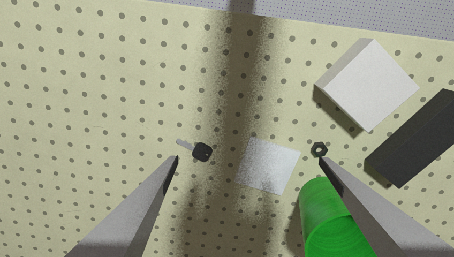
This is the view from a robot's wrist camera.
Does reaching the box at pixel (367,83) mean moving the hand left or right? right
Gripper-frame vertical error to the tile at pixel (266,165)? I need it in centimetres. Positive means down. 8.7
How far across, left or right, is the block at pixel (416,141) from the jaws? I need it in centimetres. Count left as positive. -19.4
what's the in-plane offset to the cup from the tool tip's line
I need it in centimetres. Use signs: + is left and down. (-11.9, 16.6)
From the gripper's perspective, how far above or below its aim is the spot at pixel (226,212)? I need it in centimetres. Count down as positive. 16.4
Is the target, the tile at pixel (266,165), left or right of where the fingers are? right
